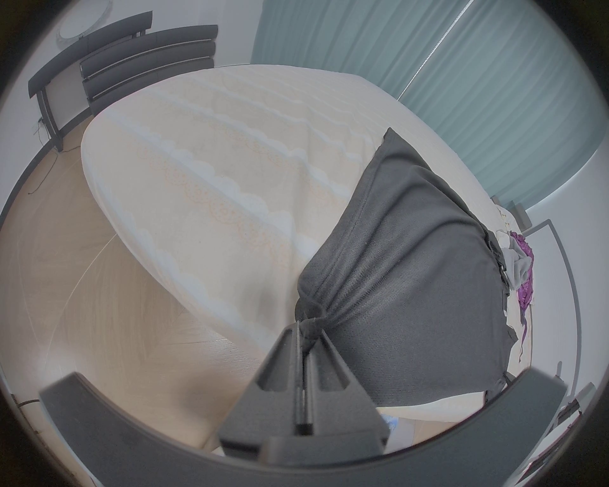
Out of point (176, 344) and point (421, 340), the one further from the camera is point (176, 344).
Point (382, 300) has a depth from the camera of 0.126 m.
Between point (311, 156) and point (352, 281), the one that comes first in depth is point (352, 281).
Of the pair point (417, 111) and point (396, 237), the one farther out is point (417, 111).
